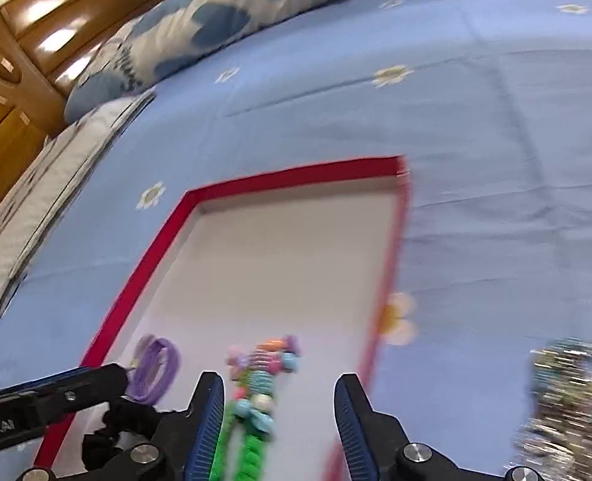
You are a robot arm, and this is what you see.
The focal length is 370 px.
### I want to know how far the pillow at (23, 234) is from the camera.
about 54.1 centimeters

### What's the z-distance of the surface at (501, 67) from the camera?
about 32.2 centimeters

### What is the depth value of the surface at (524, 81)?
about 29.3 centimeters

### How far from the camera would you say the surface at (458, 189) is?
about 24.7 centimeters

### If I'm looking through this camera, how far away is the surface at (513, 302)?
about 17.8 centimeters

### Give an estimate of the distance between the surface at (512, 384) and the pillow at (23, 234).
about 71.3 centimeters

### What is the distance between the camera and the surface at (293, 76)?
about 50.0 centimeters

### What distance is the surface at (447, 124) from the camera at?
about 29.7 centimeters

